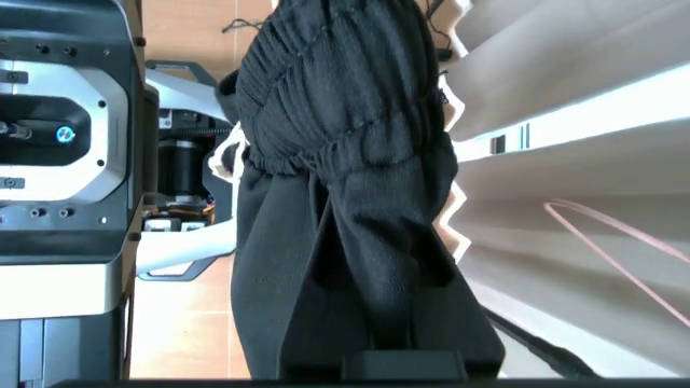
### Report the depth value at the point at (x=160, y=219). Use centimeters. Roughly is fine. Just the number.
98

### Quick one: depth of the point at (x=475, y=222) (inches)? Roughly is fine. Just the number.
48

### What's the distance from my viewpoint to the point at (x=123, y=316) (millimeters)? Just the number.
362

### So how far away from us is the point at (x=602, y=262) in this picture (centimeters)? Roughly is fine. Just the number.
66

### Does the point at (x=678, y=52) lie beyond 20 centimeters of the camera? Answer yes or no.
yes

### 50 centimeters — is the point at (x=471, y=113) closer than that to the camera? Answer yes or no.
no

